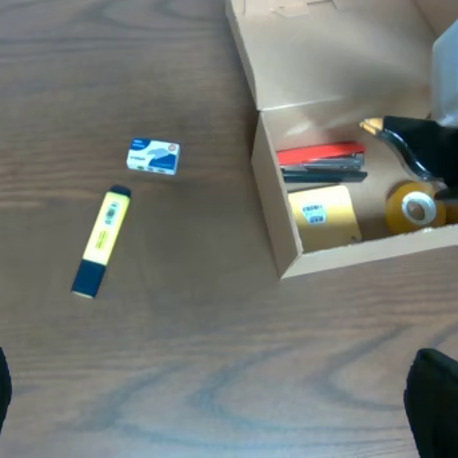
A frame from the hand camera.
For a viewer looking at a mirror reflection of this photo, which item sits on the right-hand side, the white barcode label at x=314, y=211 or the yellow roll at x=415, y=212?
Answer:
The white barcode label.
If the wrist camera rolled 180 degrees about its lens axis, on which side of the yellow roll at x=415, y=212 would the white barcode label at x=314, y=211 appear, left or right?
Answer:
Right.
